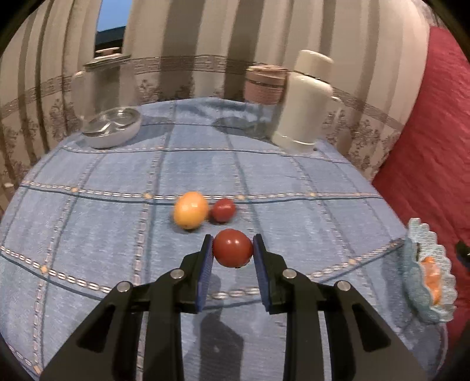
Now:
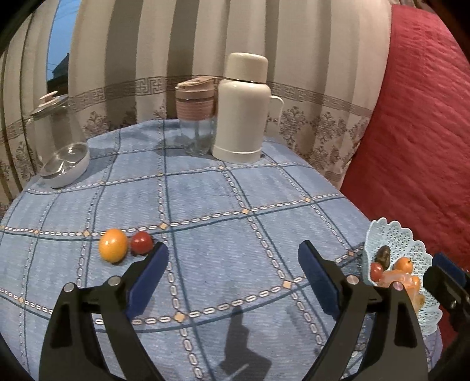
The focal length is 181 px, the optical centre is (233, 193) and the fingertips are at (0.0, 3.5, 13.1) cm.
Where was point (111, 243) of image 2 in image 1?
[191, 208]
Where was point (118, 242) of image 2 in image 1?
[199, 207]
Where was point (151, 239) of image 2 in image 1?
[234, 208]
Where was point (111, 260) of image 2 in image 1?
[188, 226]
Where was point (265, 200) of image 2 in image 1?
[327, 187]
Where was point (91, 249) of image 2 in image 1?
[156, 214]
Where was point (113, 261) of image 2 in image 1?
[189, 228]
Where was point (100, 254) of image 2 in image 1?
[171, 219]
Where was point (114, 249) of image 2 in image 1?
[194, 214]
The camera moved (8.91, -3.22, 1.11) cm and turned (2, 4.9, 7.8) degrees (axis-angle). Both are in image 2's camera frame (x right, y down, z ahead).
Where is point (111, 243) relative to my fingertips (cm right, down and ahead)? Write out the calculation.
Match in image 1: (191, 208)
Lens distortion: too large to triangulate
Depth ≈ 17.0 cm
Right of the camera ≈ -14.2 cm
Down from the camera ≈ 5.9 cm
Offset = (right, down, depth) - fingertips = (-14.2, 5.9, 17.0) - (0.0, 3.5, 13.1) = (-14.2, 2.4, 3.9) cm
Between the fingers? no
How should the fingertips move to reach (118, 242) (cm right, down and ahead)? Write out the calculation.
Match in image 1: (199, 207)
Lens distortion: too large to triangulate
Depth ≈ 17.7 cm
Right of the camera ≈ -13.6 cm
Down from the camera ≈ 5.8 cm
Offset = (right, down, depth) - fingertips = (-13.6, 5.8, 17.7) - (0.0, 3.5, 13.1) = (-13.6, 2.3, 4.6) cm
Between the fingers? no
